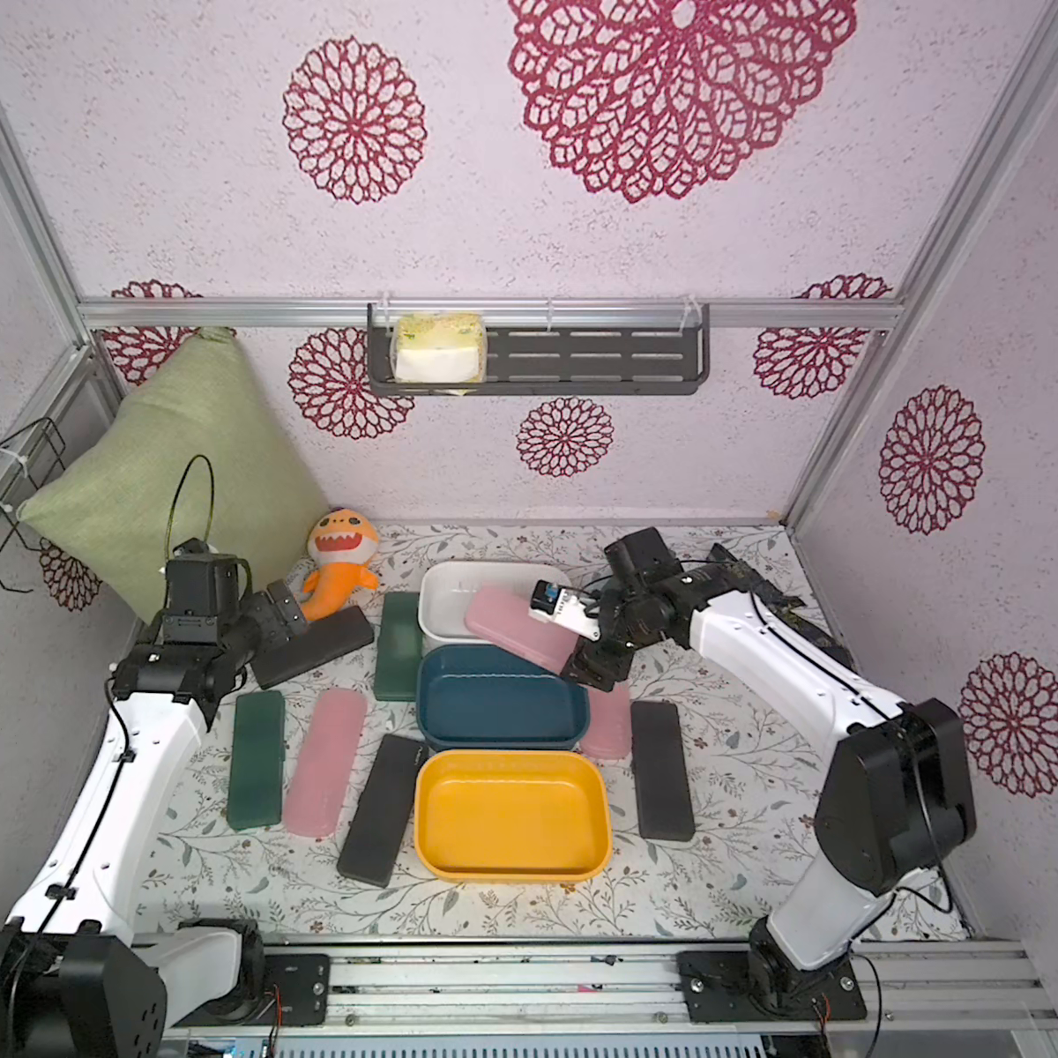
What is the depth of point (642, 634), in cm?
73.2
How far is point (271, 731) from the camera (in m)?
0.945
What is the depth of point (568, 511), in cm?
127.3
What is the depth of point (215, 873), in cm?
84.3
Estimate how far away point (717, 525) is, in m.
1.245
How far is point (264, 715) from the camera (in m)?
0.975
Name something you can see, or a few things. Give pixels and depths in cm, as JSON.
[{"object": "yellow storage box", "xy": [545, 813], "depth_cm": 87.8}, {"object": "green pencil case by white box", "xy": [400, 644], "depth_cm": 105.5}]
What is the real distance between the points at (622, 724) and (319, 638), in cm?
49.4
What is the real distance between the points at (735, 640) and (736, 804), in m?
0.429
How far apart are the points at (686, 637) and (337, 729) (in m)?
0.540
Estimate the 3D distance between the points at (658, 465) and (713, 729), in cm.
49.0
